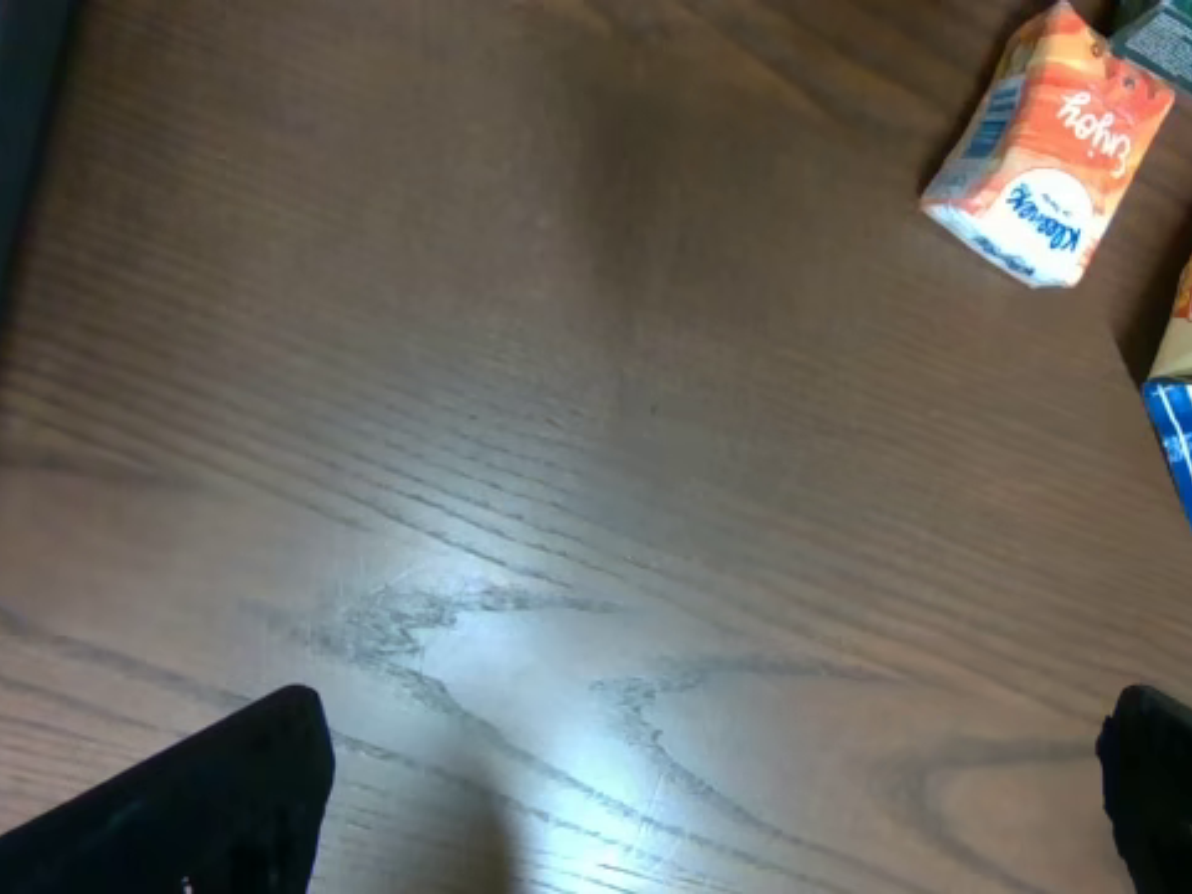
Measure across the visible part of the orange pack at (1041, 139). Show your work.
Actual size ≈ 5.3 cm
Opposite edges: (982, 106), (1127, 188)
Size in the image = √((1127 - 982)² + (188 - 106)²) = 167 px
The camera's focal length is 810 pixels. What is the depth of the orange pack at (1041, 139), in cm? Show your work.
Depth = focal length × actual size / size in the image = 810 × 5.3 / 167 = 25.7 cm
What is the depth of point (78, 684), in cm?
26.1
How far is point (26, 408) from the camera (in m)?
0.25
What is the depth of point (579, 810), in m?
0.29
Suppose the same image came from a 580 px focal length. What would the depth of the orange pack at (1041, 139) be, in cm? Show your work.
Depth = focal length × actual size / size in the image = 580 × 5.3 / 167 = 18.4 cm
